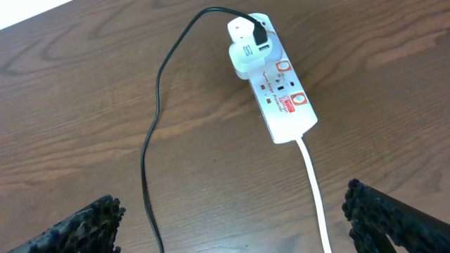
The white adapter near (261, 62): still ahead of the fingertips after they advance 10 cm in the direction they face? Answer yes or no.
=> Yes
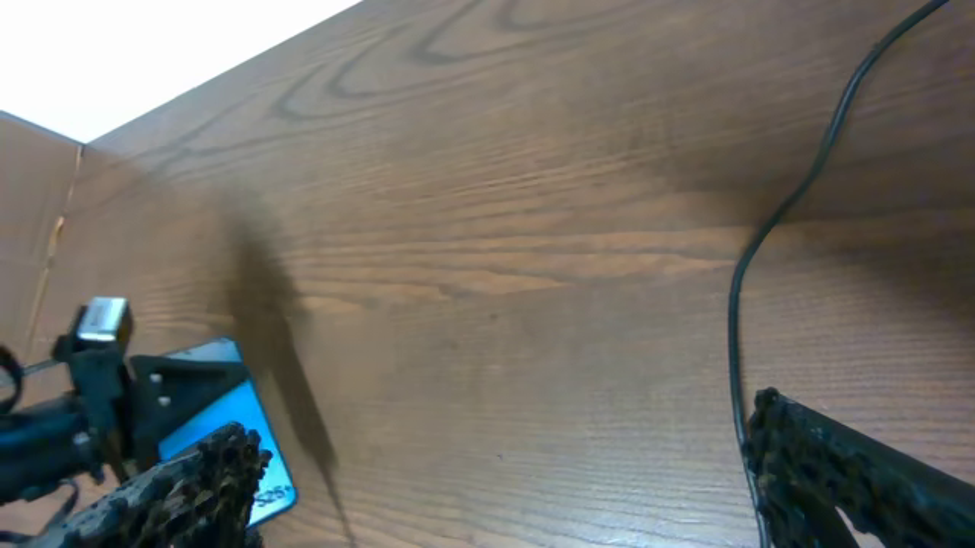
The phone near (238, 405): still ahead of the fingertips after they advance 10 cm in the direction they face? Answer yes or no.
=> Yes
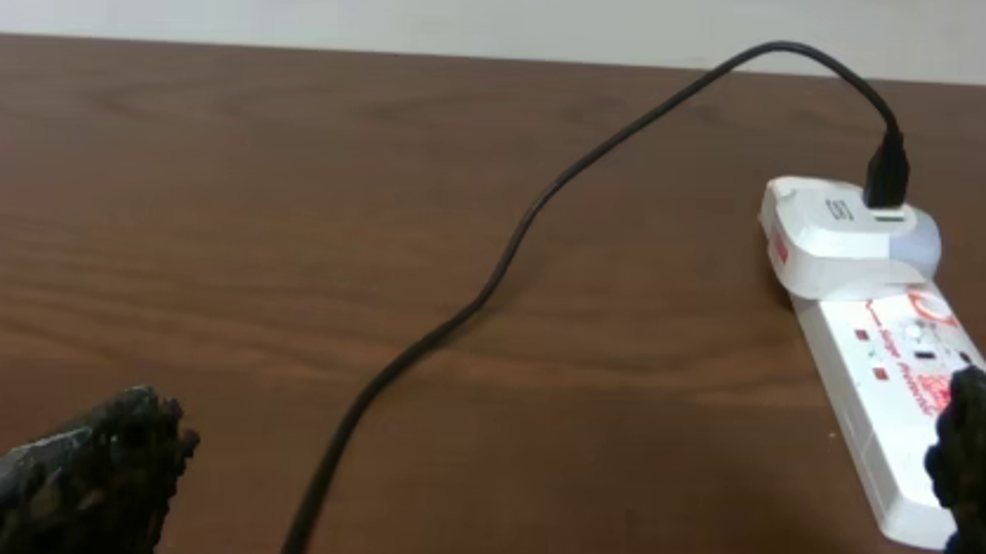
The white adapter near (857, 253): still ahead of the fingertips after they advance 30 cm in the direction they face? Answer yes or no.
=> No
